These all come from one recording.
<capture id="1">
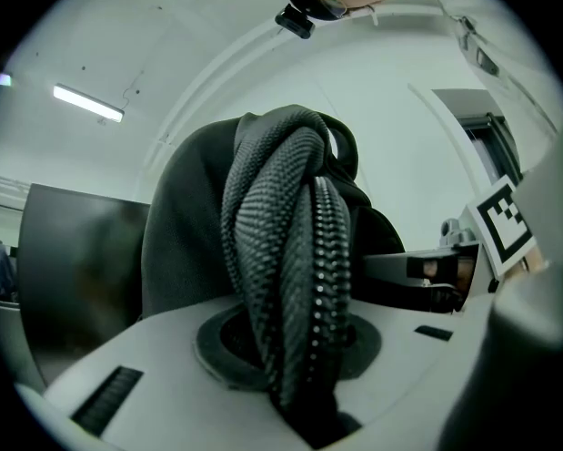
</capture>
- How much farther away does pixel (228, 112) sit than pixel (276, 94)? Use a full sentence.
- With pixel (276, 94) set to zero depth, pixel (228, 112) sits at 13.5 inches.
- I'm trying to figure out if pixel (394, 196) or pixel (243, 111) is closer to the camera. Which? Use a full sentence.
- Comparing pixel (394, 196) and pixel (243, 111), the smaller distance from the camera belongs to pixel (394, 196).
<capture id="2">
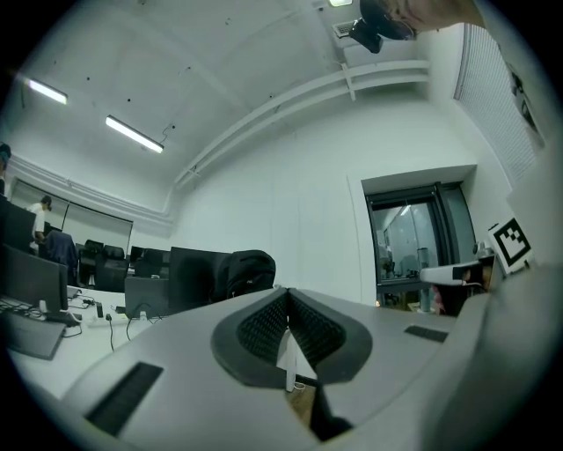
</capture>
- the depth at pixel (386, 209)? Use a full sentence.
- The estimated depth of pixel (386, 209) from the camera is 43.1 inches.
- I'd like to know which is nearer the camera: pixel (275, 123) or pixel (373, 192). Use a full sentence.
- From the camera's viewpoint, the closer of pixel (275, 123) and pixel (373, 192) is pixel (373, 192).
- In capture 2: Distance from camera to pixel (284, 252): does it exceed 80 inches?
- no
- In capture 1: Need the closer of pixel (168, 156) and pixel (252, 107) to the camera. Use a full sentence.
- For pixel (168, 156) versus pixel (252, 107), closer to the camera is pixel (252, 107).
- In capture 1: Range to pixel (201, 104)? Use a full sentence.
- Pixel (201, 104) has a depth from the camera of 45.2 inches.
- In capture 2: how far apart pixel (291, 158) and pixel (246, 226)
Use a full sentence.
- The distance of pixel (291, 158) from pixel (246, 226) is about 37.1 inches.
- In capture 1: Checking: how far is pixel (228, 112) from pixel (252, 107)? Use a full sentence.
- The distance from pixel (228, 112) to pixel (252, 107) is 18.2 inches.
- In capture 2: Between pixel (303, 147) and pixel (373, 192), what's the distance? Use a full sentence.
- distance from pixel (303, 147) to pixel (373, 192) is roughly 35.4 inches
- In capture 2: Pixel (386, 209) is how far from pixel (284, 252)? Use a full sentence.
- Going straight from pixel (284, 252) to pixel (386, 209) covers 41.6 inches.
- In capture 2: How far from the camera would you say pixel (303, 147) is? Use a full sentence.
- Relative to the camera, pixel (303, 147) sits at a depth of 55.0 inches.
